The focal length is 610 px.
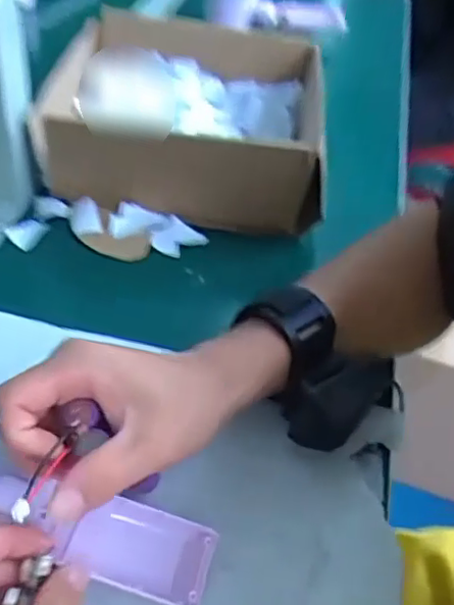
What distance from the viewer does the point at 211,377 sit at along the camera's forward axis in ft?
0.997

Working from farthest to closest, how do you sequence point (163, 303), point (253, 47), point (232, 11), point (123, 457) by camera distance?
point (232, 11) → point (253, 47) → point (163, 303) → point (123, 457)

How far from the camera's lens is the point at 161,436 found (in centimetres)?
26.6

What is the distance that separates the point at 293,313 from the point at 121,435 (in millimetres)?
131

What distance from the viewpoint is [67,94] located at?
612 millimetres

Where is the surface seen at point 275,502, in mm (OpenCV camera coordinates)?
(26, 108, 318)

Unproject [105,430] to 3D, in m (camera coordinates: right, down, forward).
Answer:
(-0.055, 0.058, 0.264)

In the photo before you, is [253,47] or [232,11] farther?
[232,11]

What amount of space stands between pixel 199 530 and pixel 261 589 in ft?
0.135

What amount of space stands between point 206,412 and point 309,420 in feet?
0.211

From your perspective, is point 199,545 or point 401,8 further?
point 401,8

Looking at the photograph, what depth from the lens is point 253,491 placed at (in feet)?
1.055

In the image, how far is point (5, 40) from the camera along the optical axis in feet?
1.376

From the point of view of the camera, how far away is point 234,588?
27.7 cm

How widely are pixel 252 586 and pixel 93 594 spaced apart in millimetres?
77

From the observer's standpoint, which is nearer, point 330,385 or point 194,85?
point 330,385

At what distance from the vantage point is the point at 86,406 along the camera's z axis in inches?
10.51

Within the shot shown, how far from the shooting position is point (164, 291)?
49.2 centimetres

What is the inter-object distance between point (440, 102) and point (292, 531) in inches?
57.31

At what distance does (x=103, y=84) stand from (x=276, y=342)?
14.54 inches

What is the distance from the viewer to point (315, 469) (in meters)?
0.339

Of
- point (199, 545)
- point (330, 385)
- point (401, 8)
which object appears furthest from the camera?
point (401, 8)

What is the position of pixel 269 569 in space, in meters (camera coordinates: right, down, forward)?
(0.021, 0.132, 0.285)
